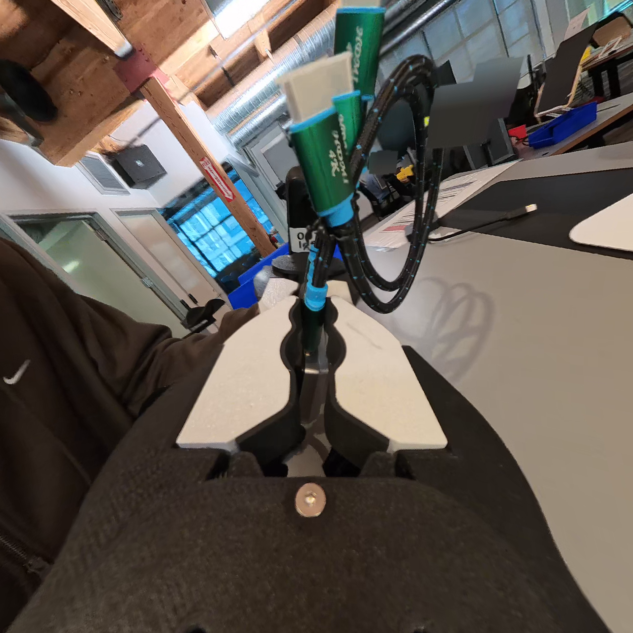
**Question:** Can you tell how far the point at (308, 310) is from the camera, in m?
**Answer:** About 0.124 m

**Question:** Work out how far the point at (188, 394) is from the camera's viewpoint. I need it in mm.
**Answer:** About 76 mm

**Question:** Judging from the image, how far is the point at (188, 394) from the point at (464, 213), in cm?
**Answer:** About 50.1 cm

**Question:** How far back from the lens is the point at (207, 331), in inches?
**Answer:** About 72.2 in

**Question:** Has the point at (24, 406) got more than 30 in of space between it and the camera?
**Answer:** No

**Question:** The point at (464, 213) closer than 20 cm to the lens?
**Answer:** No

